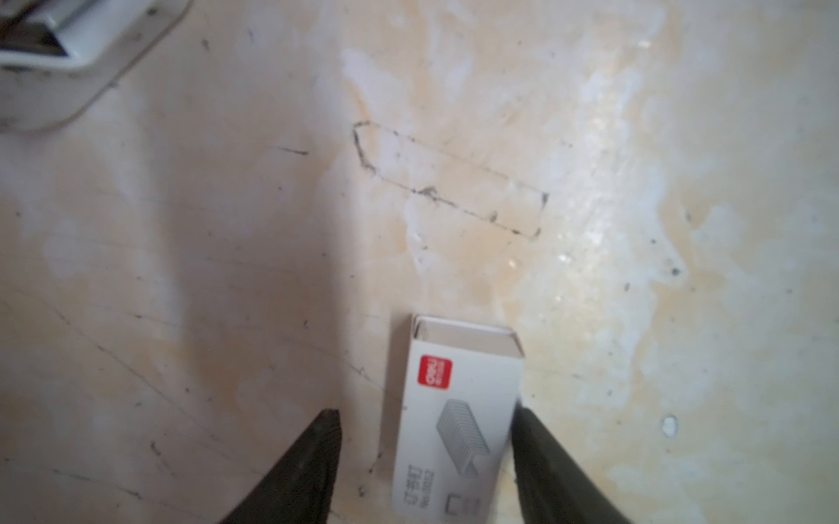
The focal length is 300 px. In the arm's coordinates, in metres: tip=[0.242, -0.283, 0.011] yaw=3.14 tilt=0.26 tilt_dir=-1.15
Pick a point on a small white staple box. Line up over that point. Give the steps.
Small white staple box: at (459, 408)
Spot straight below the gripper: (422, 429)
Gap right in the image ≈ 0.011 m
Gap up in the image ≈ 0.014 m
Image right, in the arm's axes = (cos(yaw), sin(yaw)) = (cos(3.14), sin(3.14)) = (-1.000, 0.002)
Image up, in the arm's axes = (-sin(yaw), cos(yaw)) = (-0.002, -1.000)
Move = gap right · image right + gap up · image up = 0.011 · (-1.000, 0.002) + 0.014 · (-0.002, -1.000) = (-0.011, -0.014) m
Target = tip + move = (0.242, -0.283) + (-0.011, -0.014) = (0.231, -0.297) m
Length of the move = √((-0.011)² + (-0.014)²) = 0.018 m
Already lined up (within 0.02 m)? 0.018 < 0.02, so yes
